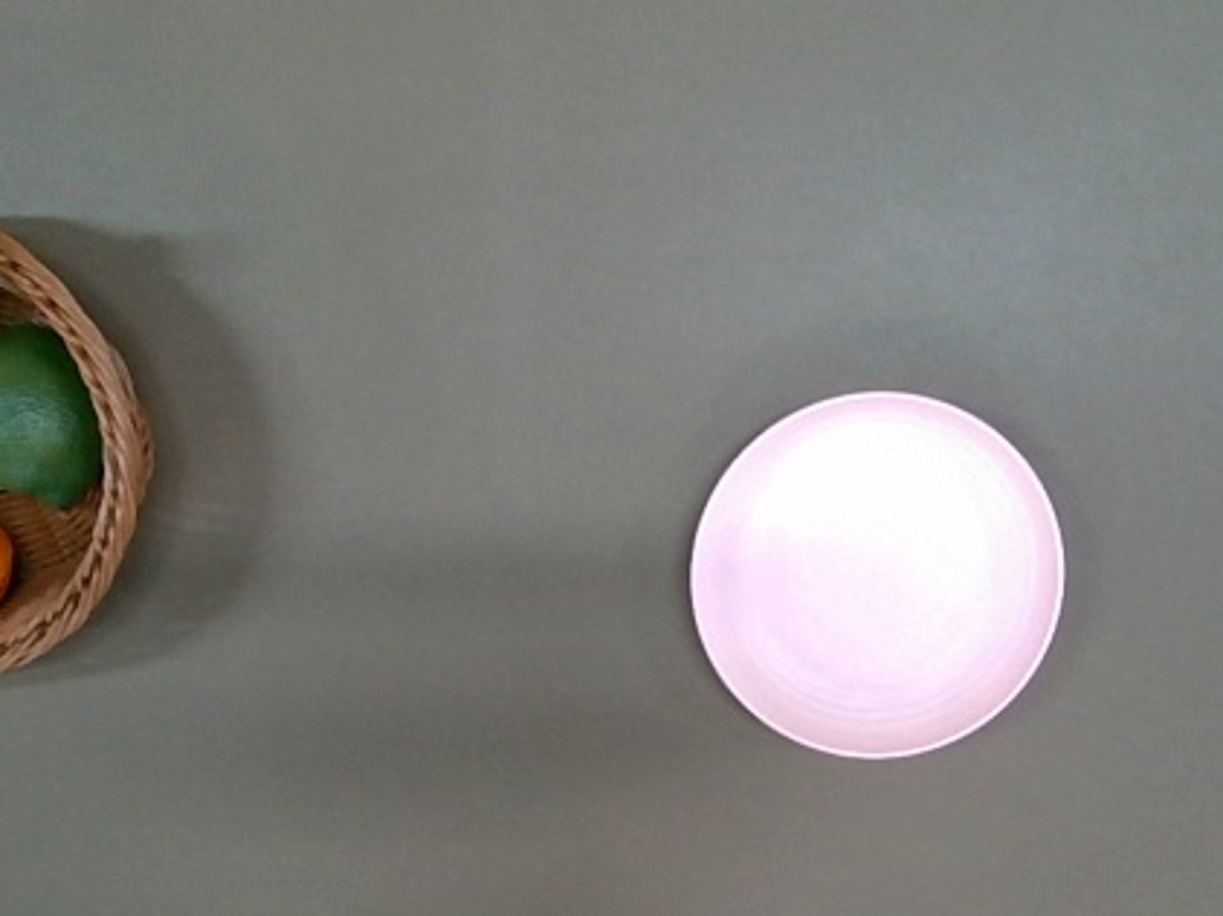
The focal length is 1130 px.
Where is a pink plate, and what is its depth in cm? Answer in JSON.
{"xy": [876, 552], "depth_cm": 61.1}
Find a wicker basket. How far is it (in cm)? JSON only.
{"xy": [71, 552], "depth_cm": 61.1}
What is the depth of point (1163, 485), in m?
0.60
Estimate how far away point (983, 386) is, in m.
0.60
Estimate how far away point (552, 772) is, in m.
0.65
